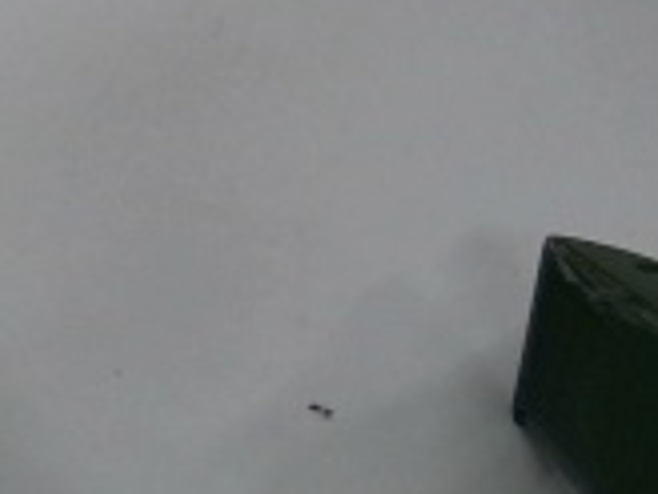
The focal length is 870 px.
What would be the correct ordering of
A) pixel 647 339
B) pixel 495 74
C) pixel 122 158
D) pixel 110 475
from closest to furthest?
pixel 647 339
pixel 110 475
pixel 122 158
pixel 495 74

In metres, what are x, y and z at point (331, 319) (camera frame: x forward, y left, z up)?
(0.111, 0.000, -0.009)

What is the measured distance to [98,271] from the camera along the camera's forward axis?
10.8 cm

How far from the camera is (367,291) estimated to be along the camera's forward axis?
114 millimetres

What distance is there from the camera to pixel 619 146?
13.4cm

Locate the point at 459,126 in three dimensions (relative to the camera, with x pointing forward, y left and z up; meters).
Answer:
(0.131, -0.017, 0.017)

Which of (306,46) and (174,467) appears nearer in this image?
(174,467)

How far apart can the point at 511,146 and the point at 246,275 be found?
0.143 feet

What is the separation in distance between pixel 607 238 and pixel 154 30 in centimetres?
7.0

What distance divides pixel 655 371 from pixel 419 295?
44mm

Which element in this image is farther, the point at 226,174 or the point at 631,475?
the point at 226,174

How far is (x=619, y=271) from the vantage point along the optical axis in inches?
3.27

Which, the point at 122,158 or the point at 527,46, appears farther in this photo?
the point at 527,46

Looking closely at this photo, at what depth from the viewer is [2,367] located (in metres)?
0.098

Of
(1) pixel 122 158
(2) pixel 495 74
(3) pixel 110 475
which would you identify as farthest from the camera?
(2) pixel 495 74

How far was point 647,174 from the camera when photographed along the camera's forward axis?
132 millimetres

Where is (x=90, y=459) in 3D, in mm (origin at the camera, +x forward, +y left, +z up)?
(95, 27, -24)

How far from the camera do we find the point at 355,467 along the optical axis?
0.102 metres

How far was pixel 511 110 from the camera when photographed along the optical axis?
0.439 feet

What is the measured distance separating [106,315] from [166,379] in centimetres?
1.1

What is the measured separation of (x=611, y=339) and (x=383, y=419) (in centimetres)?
3.4

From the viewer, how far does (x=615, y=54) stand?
0.470 ft
